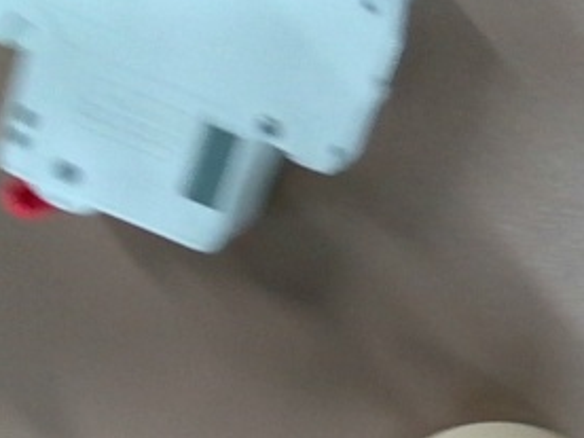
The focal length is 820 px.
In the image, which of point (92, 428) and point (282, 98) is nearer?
point (282, 98)

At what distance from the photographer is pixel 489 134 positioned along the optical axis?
0.17m

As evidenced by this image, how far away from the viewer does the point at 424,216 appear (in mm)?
178

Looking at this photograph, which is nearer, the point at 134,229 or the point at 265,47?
the point at 265,47

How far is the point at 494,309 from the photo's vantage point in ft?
0.59

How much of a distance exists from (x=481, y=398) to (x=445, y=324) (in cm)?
1.9

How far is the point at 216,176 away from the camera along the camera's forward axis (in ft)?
0.49

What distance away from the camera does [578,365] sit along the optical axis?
0.18m

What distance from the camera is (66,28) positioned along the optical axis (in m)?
0.15

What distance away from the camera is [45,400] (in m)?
0.20

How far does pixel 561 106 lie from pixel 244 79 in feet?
0.22

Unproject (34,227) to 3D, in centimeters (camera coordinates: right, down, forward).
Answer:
(-6.0, 0.2, 19.6)

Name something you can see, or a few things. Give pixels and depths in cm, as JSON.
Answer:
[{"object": "grey circuit breaker", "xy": [187, 45], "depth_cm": 14.7}]

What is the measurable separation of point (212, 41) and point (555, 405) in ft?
0.36

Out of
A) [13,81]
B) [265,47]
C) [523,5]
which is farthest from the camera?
[13,81]

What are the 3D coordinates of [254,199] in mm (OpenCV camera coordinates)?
(-7, -4, 173)

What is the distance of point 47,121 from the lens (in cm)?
15.4

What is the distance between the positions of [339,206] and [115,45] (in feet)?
0.20
